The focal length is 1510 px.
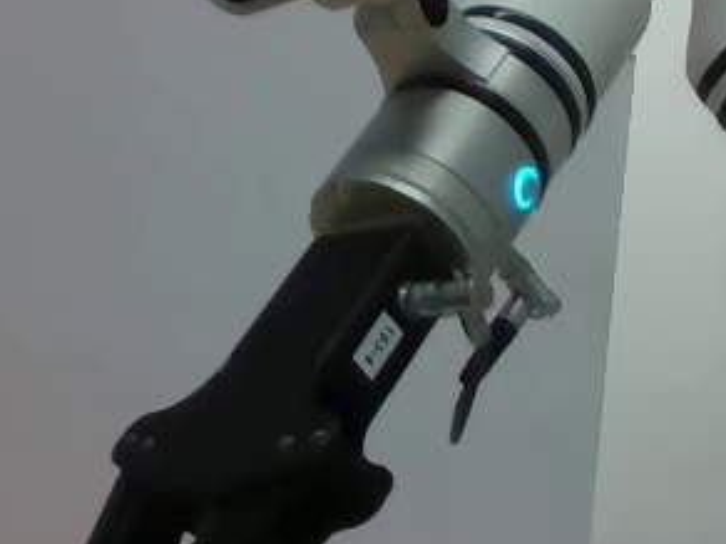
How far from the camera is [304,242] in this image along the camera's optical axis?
903 mm

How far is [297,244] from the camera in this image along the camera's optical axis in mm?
903

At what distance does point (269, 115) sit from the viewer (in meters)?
0.921

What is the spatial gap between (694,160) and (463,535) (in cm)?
191.2

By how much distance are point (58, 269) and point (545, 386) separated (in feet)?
0.982

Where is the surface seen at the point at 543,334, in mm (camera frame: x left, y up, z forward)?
(-104, -36, 876)

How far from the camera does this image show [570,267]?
2.893 ft

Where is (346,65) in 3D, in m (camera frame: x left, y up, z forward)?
(0.010, 0.127, 0.921)

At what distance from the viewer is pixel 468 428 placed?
0.870 metres

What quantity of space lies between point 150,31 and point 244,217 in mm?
136

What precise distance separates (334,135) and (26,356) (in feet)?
0.741

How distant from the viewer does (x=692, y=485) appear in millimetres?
2585

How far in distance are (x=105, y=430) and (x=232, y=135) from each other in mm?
192

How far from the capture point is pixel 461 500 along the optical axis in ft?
2.829

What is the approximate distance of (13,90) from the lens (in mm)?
942

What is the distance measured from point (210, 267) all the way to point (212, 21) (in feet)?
0.514

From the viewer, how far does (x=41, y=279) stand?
917mm

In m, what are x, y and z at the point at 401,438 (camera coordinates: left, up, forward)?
(-0.022, -0.095, 0.873)
